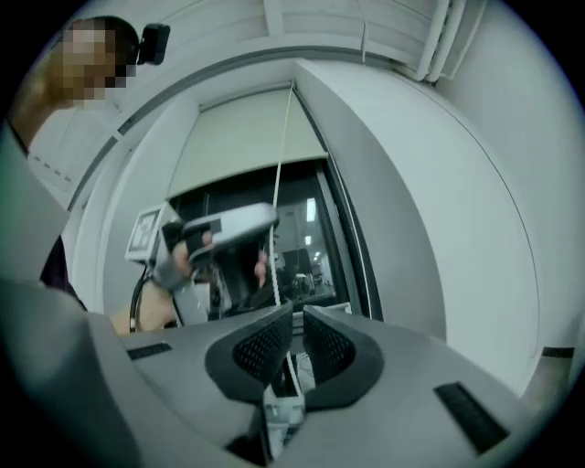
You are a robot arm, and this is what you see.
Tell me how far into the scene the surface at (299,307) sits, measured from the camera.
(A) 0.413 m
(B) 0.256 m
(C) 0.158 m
A

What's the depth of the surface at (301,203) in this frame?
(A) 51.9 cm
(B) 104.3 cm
A

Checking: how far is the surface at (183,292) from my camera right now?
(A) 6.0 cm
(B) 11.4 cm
B

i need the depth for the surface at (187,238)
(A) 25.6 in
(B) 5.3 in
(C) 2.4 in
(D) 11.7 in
B

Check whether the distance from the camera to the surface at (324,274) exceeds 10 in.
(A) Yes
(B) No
A

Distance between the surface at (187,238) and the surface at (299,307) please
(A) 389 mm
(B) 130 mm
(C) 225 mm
A

